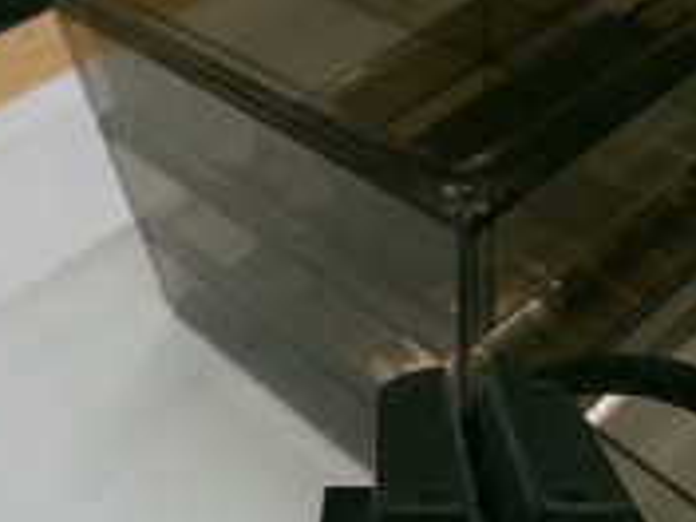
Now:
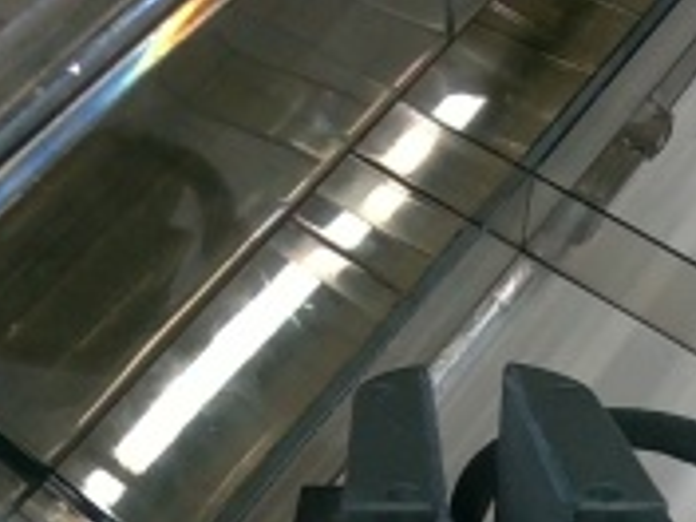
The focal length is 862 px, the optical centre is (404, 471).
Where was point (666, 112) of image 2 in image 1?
out of view
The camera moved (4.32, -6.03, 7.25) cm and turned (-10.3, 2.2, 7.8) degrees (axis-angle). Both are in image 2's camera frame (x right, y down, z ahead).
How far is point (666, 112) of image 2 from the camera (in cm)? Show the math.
Same point in image 1: out of view, so can't triangulate
Estimated depth ≈ 18.6 cm
